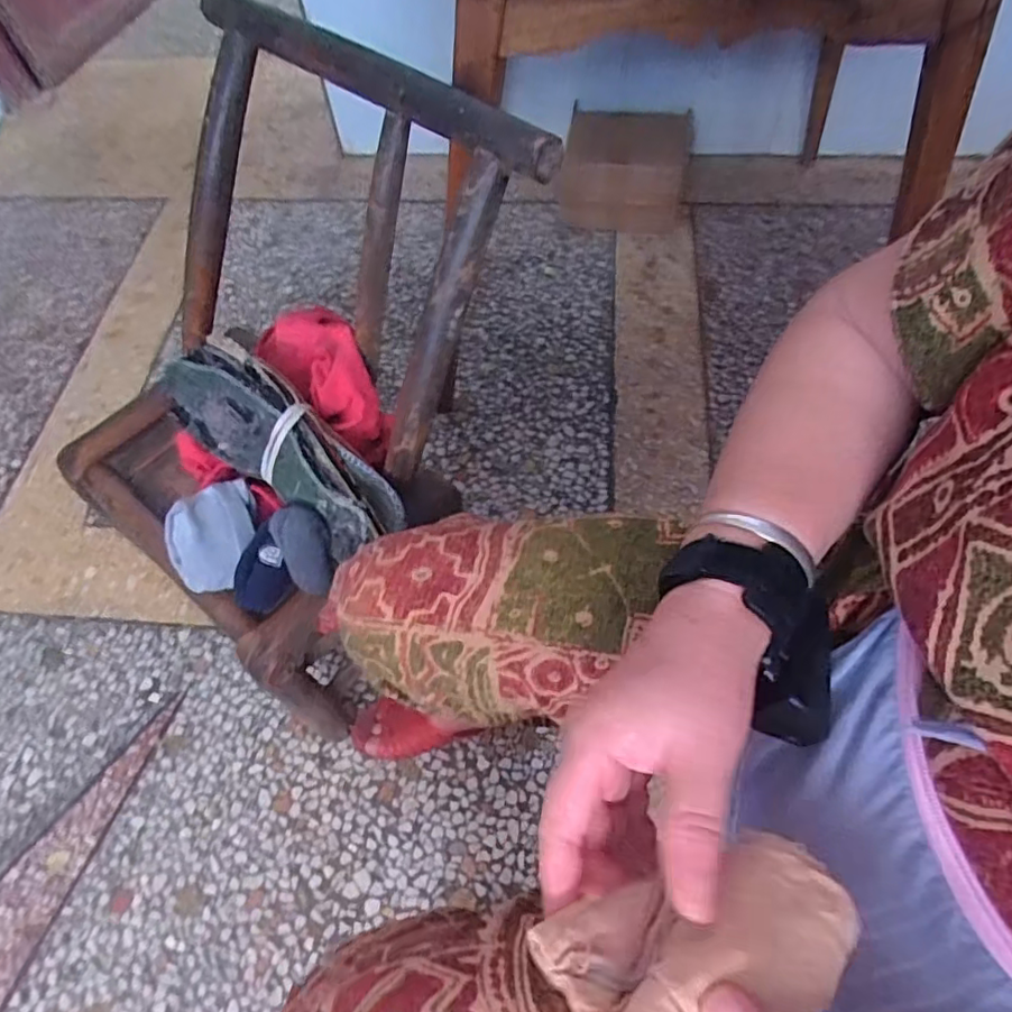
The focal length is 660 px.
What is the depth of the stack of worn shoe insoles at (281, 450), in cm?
60.8
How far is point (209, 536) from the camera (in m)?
0.615
